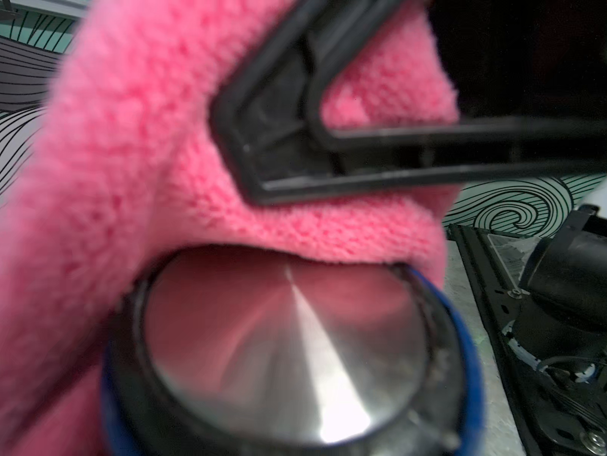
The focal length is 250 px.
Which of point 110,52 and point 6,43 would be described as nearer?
point 110,52

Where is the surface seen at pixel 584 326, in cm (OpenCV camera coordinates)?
(25.5, 8.4, 25.0)

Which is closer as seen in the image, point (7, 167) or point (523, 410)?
point (523, 410)

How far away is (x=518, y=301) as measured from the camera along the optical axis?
0.369 meters

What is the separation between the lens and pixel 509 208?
54.8cm

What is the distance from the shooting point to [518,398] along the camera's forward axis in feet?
0.860

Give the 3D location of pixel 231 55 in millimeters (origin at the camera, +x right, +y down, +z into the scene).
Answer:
(-11, -25, 39)

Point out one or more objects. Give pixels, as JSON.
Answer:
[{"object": "steel lid", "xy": [281, 355]}]

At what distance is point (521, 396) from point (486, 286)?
0.164 meters

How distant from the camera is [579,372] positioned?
0.266 m

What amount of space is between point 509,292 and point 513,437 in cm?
20.1

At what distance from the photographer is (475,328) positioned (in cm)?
33.9

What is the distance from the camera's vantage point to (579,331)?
249 mm

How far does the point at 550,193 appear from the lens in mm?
525

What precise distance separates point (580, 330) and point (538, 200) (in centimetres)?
37.7

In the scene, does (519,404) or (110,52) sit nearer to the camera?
(110,52)

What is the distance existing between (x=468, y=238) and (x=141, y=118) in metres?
0.607

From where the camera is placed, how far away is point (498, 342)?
0.318 meters
